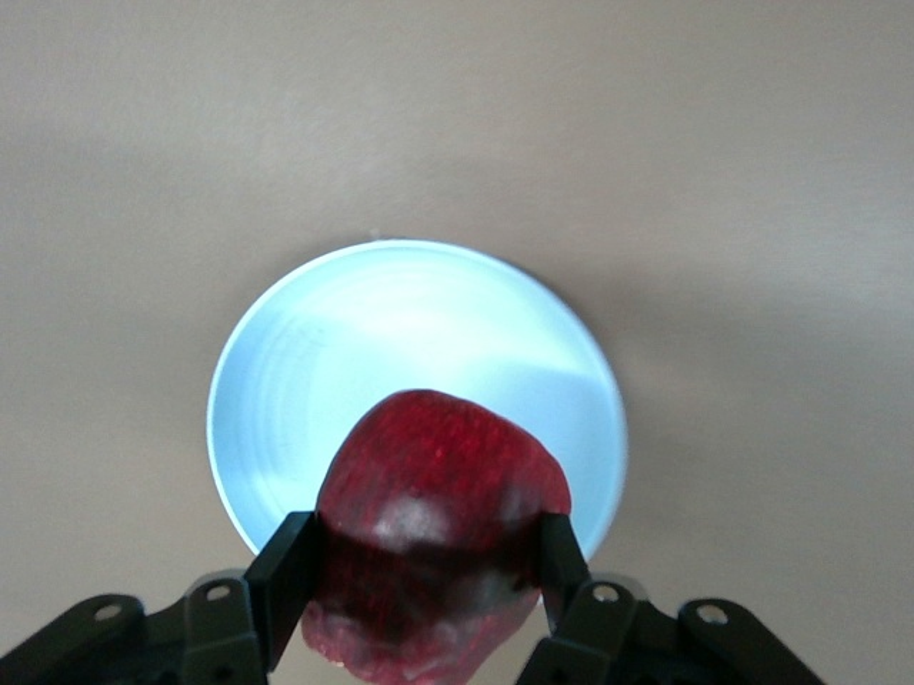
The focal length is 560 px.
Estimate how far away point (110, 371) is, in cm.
29.5
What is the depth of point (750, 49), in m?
0.240
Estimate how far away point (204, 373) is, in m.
0.291
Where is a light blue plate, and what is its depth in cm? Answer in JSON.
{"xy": [376, 320], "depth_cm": 26.9}
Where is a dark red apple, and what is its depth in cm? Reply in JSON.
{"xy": [436, 493], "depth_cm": 13.0}
